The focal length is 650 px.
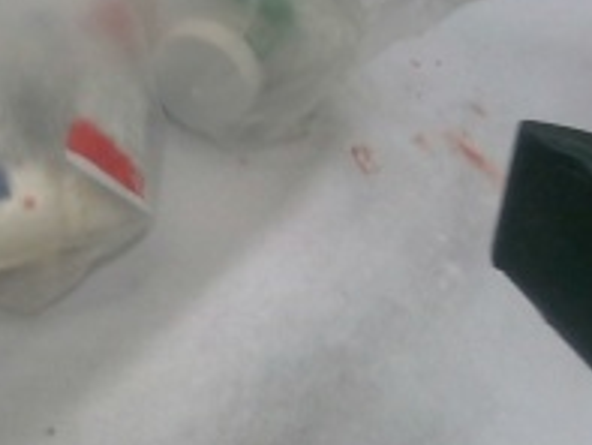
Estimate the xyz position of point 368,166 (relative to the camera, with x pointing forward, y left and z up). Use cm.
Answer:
(24.7, -2.5, 2.1)

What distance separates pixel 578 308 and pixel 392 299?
4.84 inches

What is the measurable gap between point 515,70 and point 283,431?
20.8 cm

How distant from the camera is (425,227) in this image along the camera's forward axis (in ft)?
0.763

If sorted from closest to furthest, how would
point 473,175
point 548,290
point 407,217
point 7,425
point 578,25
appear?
point 548,290
point 7,425
point 407,217
point 473,175
point 578,25

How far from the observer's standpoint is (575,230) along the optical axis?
0.284ft

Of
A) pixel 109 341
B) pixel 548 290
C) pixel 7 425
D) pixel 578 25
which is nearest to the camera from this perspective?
pixel 548 290

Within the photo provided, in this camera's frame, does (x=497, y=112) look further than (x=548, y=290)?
Yes

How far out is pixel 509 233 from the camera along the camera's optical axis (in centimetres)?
9.8

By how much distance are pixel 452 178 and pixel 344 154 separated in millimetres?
40

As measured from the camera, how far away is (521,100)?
0.294 m

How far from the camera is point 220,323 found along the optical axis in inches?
7.46

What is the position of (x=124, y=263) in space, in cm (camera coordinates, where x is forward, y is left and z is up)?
(19.5, 5.3, -1.2)

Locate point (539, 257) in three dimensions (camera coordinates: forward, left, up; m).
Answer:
(0.093, -0.031, -0.004)

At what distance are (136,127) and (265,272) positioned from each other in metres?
0.073

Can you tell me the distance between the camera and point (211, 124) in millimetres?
241

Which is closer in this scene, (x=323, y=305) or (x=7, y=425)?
(x=7, y=425)

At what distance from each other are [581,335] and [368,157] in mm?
167

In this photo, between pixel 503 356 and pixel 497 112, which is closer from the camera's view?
pixel 503 356

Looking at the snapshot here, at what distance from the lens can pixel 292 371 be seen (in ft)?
0.607

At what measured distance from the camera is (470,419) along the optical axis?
18.9 centimetres

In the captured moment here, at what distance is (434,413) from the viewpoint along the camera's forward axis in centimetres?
18.7

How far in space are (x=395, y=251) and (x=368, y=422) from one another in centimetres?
6.2
